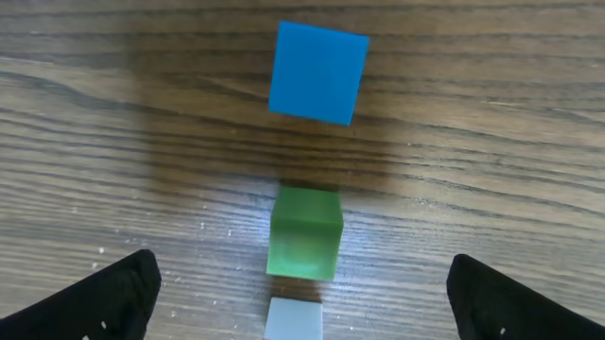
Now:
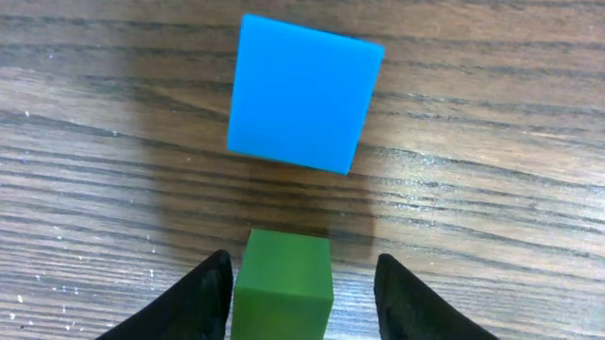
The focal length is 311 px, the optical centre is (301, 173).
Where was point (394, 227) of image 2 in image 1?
[390, 181]
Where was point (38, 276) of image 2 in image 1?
[117, 230]
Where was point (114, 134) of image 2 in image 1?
[180, 114]
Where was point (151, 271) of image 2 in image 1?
[202, 224]
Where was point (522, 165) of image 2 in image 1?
[485, 128]
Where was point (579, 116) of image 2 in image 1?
[524, 88]
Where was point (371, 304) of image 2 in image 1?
[376, 250]
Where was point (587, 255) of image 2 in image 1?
[546, 202]
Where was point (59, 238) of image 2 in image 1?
[134, 198]
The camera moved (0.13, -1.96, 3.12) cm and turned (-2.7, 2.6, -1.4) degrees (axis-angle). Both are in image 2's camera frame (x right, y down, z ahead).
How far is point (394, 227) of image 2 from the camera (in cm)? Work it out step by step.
Same point in image 1: (390, 181)
Lens distortion: small
With the camera's turn undone = (390, 181) rotated by (2.7, -2.6, 1.4) degrees = (375, 168)
Disparity in y = 168 - 227 = -59 px
Pixels from centre = 168 - 173 = -5 px
Depth = (focal length * move down - pixels from centre * move ahead) / disparity = (311 * (-1.96) - (-5) * 3.12) / (-59) = (-609.56 - (-15.6)) / (-59) = -593.96 / (-59) = 10.1 cm
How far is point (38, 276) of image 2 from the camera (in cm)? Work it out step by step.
Same point in image 1: (117, 230)
Lens distortion: small
With the camera's turn undone = (117, 230) rotated by (2.7, -2.6, 1.4) degrees = (98, 212)
Disparity in y = 212 - 276 = -64 px
Pixels from centre = 212 - 173 = 39 px
Depth = (focal length * move down - pixels from centre * move ahead) / disparity = (311 * (-1.96) - 39 * 3.12) / (-64) = (-609.56 - 121.68) / (-64) = -731.24 / (-64) = 11.4 cm
